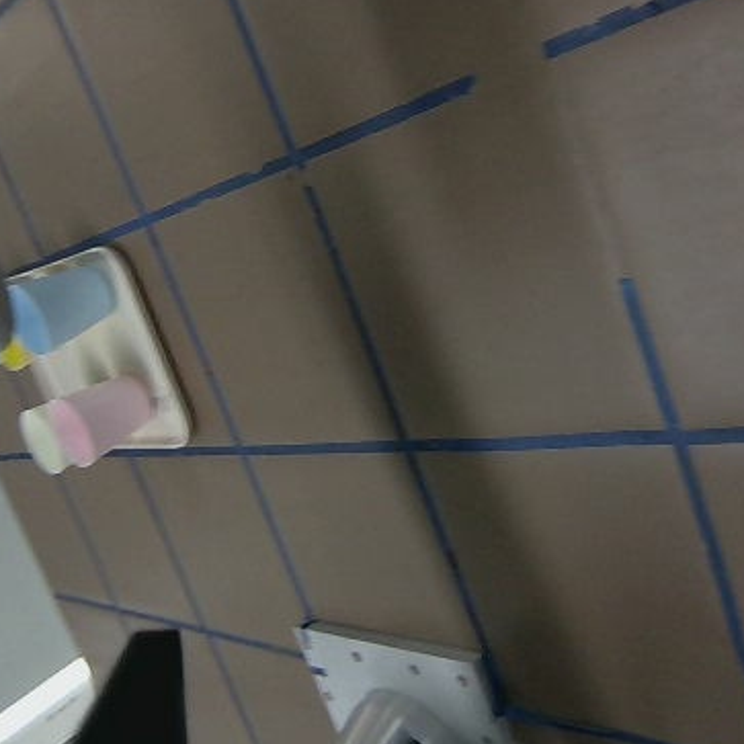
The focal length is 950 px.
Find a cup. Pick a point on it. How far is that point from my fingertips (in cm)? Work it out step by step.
Where the fingertips would meet: at (467, 644), depth ≈ 16.0 cm
Cup: at (58, 306), depth ≈ 92.5 cm
Ahead = object depth - fingertip depth = 92.5 - 16.0 = 76.5 cm
Right of the fingertips ≈ -34.1 cm
Down from the fingertips ≈ -5.3 cm
Total distance = √(ahead² + right² + down²) = √(76.5² + (-34.1)² + (-5.3)²) = 83.9 cm
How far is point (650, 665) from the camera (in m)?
0.663
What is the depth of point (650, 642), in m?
0.655
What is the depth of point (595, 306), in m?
0.575
